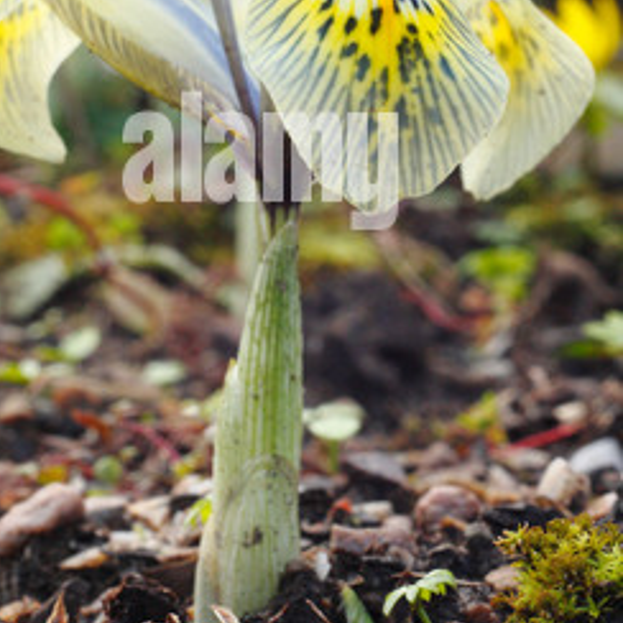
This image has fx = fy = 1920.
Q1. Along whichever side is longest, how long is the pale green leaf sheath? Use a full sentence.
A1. The estimated length of the pale green leaf sheath is 0.043 m.

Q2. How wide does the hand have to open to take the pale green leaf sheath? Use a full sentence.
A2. The true width of the pale green leaf sheath is 0.009 m.

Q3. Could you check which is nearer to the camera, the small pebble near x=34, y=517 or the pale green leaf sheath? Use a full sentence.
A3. Weighing the small pebble near x=34, y=517 against the pale green leaf sheath for camera distance, the nearer is the pale green leaf sheath.

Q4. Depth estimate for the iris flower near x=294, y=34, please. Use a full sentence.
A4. The z-distance from the camera to the iris flower near x=294, y=34 is 0.188 m.

